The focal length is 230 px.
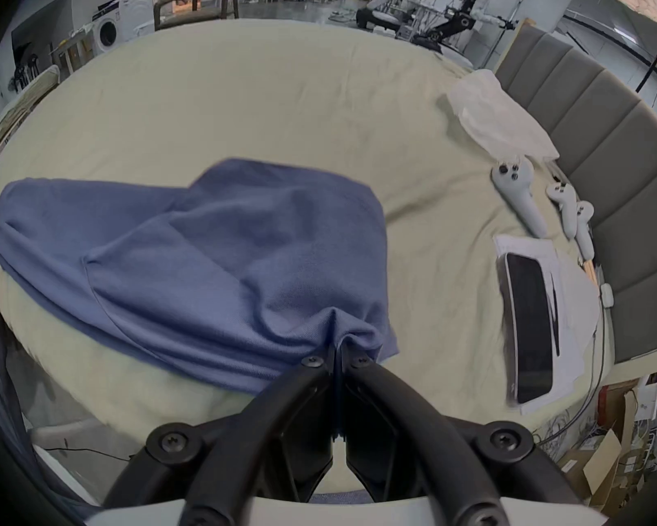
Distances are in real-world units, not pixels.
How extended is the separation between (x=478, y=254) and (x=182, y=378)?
0.29 metres

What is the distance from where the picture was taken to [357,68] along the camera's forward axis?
1.173 ft

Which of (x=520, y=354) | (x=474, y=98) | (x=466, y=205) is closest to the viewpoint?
(x=520, y=354)

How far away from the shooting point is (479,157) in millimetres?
292

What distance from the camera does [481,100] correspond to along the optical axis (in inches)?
10.88

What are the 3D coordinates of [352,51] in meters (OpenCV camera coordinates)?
(0.051, -0.516, 0.407)

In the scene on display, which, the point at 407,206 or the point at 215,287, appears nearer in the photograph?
the point at 215,287

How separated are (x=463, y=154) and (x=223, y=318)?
14.35 inches

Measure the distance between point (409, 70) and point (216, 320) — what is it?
631 mm

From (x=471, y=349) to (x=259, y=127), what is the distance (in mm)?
325

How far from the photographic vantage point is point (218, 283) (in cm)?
13.5

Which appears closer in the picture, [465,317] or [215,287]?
[215,287]

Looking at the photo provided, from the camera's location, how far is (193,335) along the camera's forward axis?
12.3cm

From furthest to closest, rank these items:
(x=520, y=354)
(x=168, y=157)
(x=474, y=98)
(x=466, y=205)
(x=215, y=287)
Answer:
(x=474, y=98)
(x=466, y=205)
(x=168, y=157)
(x=520, y=354)
(x=215, y=287)

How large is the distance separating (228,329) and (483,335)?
206 mm

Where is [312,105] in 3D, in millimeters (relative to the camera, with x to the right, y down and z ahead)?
(-25, -217, 272)

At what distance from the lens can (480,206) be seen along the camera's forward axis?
24.5cm

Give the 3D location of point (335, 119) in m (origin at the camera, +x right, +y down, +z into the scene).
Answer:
(0.006, -0.187, 0.265)

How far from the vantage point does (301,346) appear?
11.8cm

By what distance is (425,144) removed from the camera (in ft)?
0.90

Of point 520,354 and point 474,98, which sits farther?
point 474,98

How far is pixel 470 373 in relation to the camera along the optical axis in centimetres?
16.1

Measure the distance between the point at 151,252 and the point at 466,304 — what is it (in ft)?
0.86
